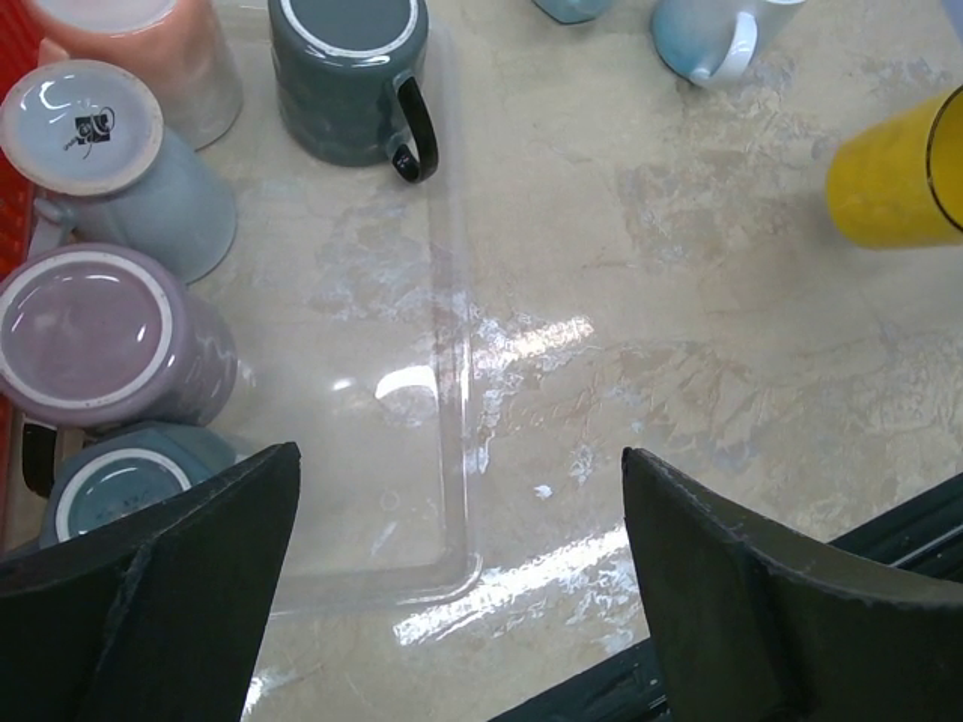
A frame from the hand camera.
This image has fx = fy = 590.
<question>In a list sorted by decreasing x-coordinate, would an object exactly at the image centre come after or before the purple mug at pixel [109, 345]?</question>
<answer>before</answer>
<question>Shifting my gaze from the purple mug at pixel [109, 345] to the dark mug at pixel [349, 56] in this shot, do my eyes move right or left?</question>
<answer>right</answer>
<question>A caption banner slides in from one edge of the photo. From which edge, top or bottom, must it come to cover the purple mug at pixel [109, 345] before the dark mug at pixel [349, 56]?</question>
<answer>bottom</answer>
<question>Discarding the one that sits higher in the picture, which of the dark mug at pixel [349, 56] or the purple mug at pixel [109, 345] is kept?</question>
<answer>the purple mug</answer>
